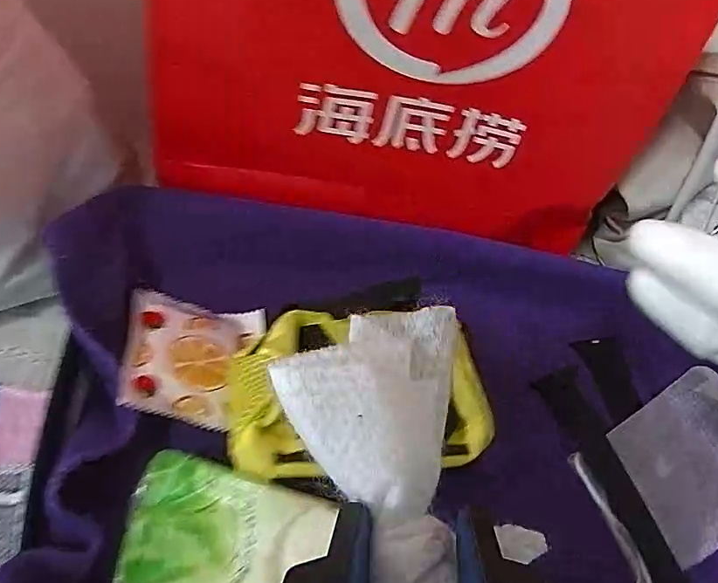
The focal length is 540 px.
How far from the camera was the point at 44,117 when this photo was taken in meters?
0.187

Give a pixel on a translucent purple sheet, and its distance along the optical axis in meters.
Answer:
(700, 468), 0.220 meters

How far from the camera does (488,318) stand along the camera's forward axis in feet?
0.899

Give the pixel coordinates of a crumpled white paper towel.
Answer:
(373, 407)

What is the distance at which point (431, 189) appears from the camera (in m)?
0.249

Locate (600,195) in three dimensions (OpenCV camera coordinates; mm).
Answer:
(121, -53, 253)

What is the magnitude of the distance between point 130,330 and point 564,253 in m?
0.227

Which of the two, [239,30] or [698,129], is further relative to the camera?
[698,129]

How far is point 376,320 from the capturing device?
0.145 m

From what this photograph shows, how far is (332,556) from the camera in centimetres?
9.1

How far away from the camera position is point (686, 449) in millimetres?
228

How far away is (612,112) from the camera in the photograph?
0.696 ft

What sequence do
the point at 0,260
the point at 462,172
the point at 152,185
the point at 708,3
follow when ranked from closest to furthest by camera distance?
the point at 708,3 < the point at 0,260 < the point at 462,172 < the point at 152,185

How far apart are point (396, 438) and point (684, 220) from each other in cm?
25.0

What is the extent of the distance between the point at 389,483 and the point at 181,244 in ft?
0.544

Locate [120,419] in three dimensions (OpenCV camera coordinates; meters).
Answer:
(-0.089, 0.044, 0.181)

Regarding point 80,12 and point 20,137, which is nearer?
point 20,137

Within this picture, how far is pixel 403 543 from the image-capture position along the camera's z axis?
0.112 metres

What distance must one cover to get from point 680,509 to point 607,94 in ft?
0.659
